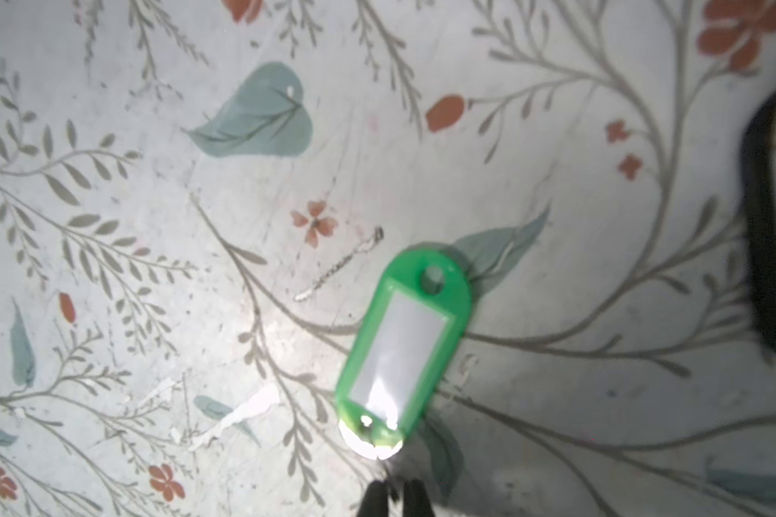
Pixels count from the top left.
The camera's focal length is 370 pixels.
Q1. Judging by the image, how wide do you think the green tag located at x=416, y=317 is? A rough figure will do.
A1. 0.02 meters

